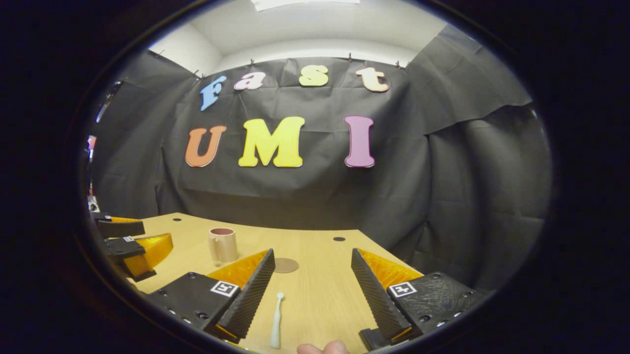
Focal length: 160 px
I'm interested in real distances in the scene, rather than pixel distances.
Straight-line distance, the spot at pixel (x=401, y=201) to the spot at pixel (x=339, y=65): one hundred twenty centimetres.
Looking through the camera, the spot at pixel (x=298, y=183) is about seventy-six centimetres away.
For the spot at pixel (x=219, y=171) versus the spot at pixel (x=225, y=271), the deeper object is the spot at pixel (x=219, y=171).
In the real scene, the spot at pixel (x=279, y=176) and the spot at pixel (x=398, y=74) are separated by one hundred twenty-seven centimetres, point to point.
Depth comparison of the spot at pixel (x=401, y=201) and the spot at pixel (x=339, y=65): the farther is the spot at pixel (x=339, y=65).
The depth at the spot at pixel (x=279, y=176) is seventy-seven centimetres.
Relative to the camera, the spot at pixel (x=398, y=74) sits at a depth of eighty-four centimetres.
